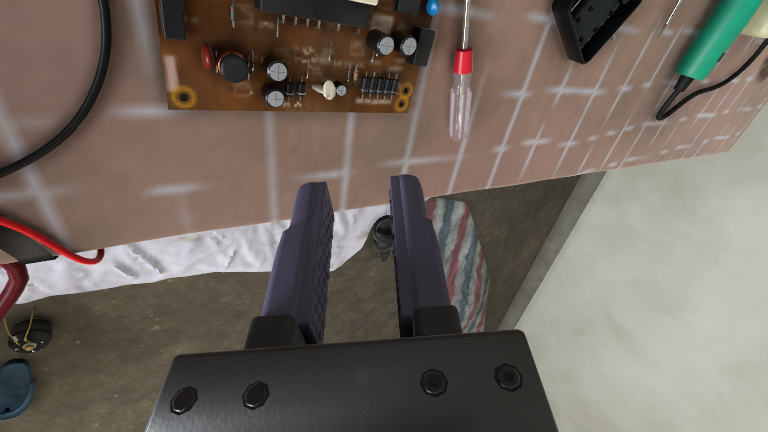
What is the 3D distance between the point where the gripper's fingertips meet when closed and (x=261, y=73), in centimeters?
7.4

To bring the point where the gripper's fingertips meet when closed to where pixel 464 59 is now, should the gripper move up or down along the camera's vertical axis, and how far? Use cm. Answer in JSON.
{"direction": "up", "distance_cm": 8.0}

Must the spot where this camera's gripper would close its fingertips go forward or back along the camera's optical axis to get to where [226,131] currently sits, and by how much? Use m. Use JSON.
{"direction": "forward", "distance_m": 0.035}

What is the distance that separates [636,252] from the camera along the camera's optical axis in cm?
190.9

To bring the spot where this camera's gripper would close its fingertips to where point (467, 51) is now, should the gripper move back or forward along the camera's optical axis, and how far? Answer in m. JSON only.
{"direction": "forward", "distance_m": 0.066}

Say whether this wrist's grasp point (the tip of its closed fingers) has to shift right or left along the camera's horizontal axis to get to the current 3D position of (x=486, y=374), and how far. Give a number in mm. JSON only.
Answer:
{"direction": "right", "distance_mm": 26}

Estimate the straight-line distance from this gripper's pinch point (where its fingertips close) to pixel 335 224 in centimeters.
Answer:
115.3

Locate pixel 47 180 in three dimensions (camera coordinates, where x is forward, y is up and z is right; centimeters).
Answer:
(14.1, 1.4, -13.3)

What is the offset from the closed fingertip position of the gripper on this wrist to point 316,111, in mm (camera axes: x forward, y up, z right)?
(47, 45, -25)

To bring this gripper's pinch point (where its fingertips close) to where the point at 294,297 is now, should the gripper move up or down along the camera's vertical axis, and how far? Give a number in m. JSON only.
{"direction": "down", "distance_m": 0.028}

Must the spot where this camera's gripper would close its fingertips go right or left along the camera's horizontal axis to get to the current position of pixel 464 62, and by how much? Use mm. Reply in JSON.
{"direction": "right", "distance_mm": 53}

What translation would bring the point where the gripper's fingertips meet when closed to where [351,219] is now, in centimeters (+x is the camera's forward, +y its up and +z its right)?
(117.1, -2.0, -11.0)

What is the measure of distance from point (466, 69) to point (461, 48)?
0.01m

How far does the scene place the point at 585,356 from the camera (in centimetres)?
230.0

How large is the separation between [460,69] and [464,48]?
0.01 metres

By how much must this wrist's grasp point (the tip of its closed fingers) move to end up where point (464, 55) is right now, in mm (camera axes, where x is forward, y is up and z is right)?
(67, 81, 53)

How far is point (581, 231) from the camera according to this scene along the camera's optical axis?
2.15 metres

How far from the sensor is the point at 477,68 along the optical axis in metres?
0.22

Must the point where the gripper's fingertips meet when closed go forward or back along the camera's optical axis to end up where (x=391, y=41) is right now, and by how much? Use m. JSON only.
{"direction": "forward", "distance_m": 0.033}
